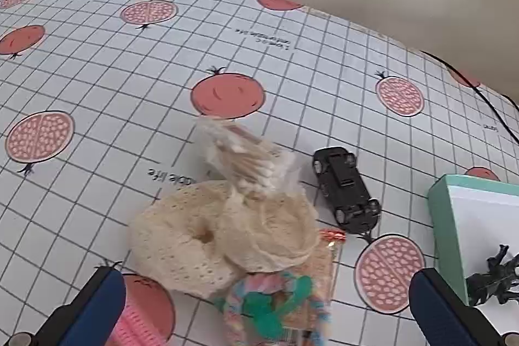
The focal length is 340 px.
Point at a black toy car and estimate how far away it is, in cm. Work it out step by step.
Location: (356, 212)
Opposite edges: (325, 148), (367, 232)
Size in pixels = √((367 - 325)² + (232 - 148)²) = 94 px
Actual size ≈ 7.4 cm
Distance = focal length · actual size / size in pixels = 340 · 7.4 / 94 = 26.8 cm
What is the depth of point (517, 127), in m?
0.394
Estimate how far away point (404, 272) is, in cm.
24.8
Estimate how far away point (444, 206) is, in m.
0.261
